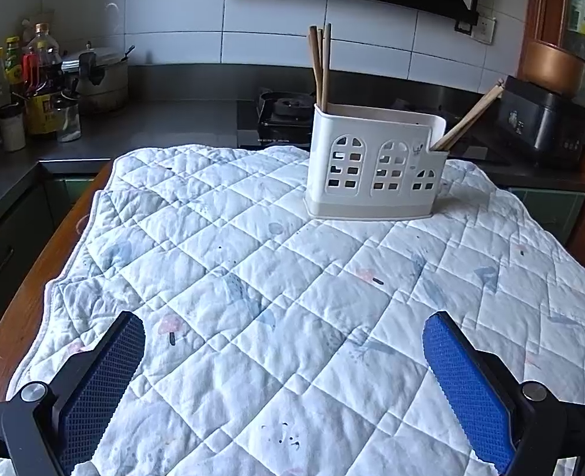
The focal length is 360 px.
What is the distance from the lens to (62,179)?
65.6 cm

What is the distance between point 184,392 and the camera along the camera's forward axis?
25.2 centimetres

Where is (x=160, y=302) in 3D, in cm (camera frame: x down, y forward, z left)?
(6.4, 33.1, 12.6)

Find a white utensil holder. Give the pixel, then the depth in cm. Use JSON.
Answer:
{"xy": [377, 169], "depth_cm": 45.6}

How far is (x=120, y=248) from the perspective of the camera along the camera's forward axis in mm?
389

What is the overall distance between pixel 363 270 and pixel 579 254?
108.7cm

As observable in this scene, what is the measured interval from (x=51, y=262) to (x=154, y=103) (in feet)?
2.618

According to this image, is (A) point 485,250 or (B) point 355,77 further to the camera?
(B) point 355,77

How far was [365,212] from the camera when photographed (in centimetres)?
49.1

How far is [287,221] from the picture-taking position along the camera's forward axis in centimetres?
47.1

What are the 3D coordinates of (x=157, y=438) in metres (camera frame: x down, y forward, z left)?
(0.143, 0.215, 0.093)

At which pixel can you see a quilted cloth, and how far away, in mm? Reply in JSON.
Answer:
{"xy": [309, 363], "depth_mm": 290}

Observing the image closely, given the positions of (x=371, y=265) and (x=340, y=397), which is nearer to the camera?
(x=340, y=397)

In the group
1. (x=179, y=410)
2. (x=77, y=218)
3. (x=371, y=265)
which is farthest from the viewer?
(x=77, y=218)

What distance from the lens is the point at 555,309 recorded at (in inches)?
14.19

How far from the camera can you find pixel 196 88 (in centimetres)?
106.7

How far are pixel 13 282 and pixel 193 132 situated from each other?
0.523 metres

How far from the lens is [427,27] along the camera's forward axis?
106.2 cm

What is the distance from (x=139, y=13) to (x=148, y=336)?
1072 millimetres
